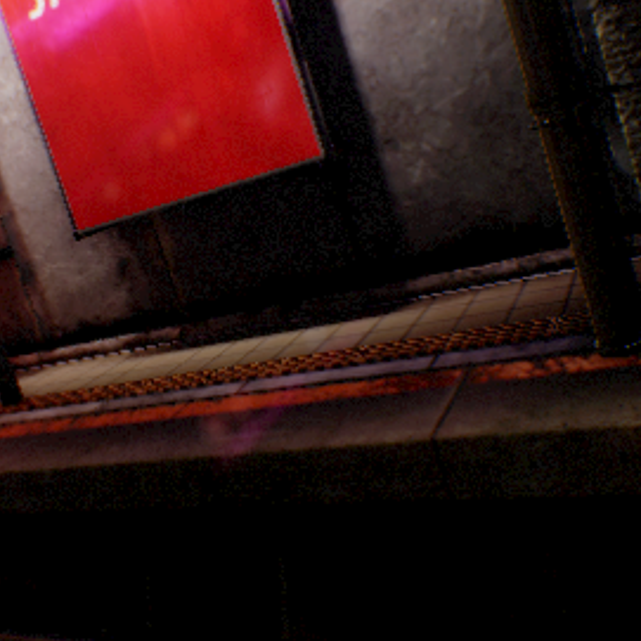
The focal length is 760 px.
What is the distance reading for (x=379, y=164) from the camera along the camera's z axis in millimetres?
6312

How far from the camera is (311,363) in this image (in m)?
5.45

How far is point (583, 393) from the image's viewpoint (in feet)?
12.6

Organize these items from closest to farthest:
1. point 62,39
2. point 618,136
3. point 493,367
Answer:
point 493,367, point 618,136, point 62,39

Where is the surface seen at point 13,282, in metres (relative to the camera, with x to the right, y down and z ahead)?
(-3.55, -0.45, 8.30)

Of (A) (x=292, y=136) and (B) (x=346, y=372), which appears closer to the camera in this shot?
(B) (x=346, y=372)

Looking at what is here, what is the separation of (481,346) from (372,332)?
114 cm

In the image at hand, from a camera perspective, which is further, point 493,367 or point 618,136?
point 618,136

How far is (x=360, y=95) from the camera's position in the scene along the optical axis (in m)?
6.17

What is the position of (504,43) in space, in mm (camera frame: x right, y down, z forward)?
(1324, -2055, 5678)

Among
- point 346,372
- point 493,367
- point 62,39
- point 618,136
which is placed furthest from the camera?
point 62,39

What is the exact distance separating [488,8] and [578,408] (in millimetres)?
3301

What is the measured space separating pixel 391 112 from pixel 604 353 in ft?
9.24

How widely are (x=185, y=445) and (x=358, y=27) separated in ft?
11.8

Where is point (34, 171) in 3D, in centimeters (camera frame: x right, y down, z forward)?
(-307, -161, 765)

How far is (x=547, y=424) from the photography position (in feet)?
11.9

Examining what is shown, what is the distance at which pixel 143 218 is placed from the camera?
24.1 feet

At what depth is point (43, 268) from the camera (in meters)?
8.05

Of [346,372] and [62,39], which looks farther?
[62,39]

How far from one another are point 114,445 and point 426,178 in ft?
10.6

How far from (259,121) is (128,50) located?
133 centimetres

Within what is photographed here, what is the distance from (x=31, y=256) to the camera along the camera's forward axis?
8057 millimetres

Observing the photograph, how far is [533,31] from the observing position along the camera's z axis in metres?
3.76
